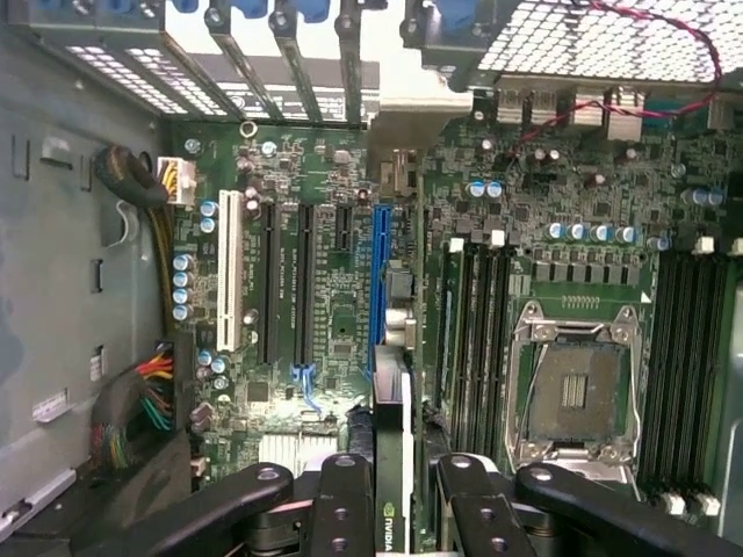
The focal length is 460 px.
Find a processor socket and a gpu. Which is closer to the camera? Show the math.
Processor socket: pixel (578, 390), depth ≈ 26.3 cm
Gpu: pixel (392, 400), depth ≈ 13.2 cm
Comparison: 13.2 < 26.3
Closer to the camera: gpu
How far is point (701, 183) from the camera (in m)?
0.26
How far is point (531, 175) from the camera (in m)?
0.25
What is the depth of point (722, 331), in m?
0.26
